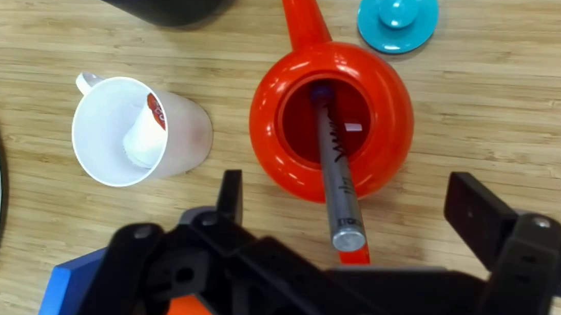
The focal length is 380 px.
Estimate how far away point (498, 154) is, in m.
0.266
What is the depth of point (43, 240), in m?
0.360
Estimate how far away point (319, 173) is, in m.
0.215
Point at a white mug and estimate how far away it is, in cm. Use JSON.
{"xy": [185, 137], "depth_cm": 26.4}
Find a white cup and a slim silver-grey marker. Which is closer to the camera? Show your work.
White cup: at (146, 141), depth ≈ 27.6 cm
Slim silver-grey marker: at (336, 162), depth ≈ 18.6 cm
Comparison: 18.6 < 27.6
Closer: slim silver-grey marker
